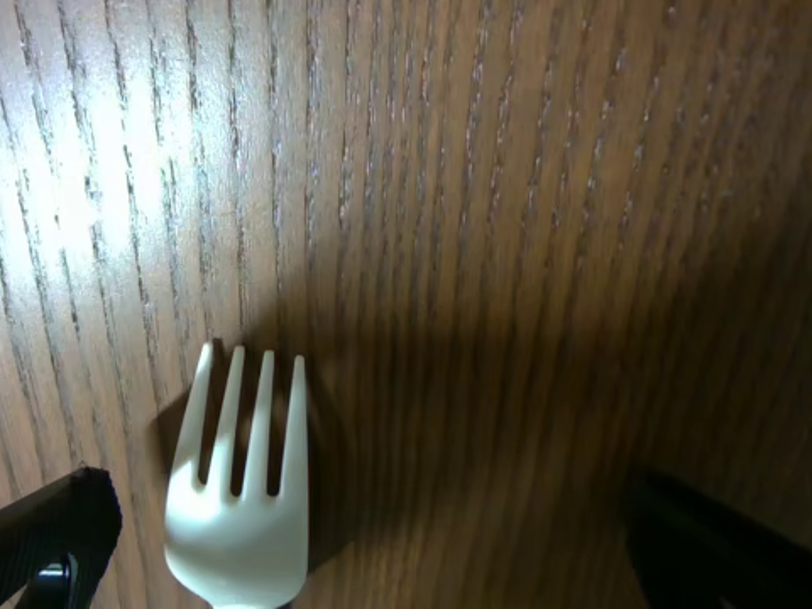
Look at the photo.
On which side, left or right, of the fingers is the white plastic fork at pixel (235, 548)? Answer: left
